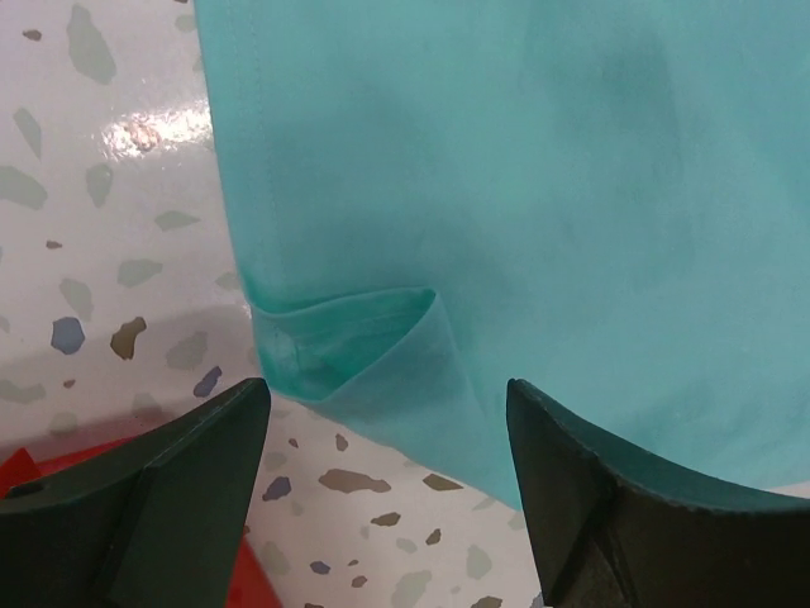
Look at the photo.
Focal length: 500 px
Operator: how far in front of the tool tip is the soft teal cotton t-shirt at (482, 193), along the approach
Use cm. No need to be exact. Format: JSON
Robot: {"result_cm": 7}
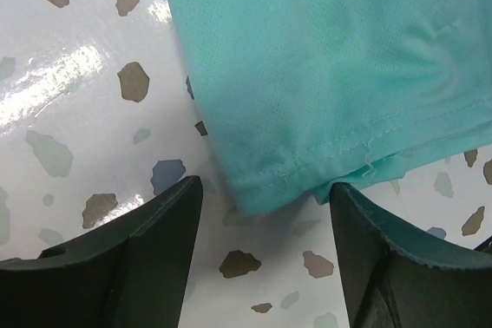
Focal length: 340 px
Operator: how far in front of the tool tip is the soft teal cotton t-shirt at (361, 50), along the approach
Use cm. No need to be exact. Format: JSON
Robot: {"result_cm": 4}
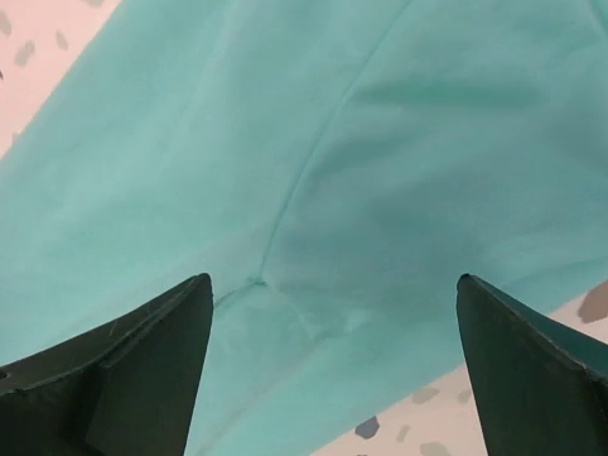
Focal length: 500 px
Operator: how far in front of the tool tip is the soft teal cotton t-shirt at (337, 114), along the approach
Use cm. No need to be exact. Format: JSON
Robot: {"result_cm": 9}
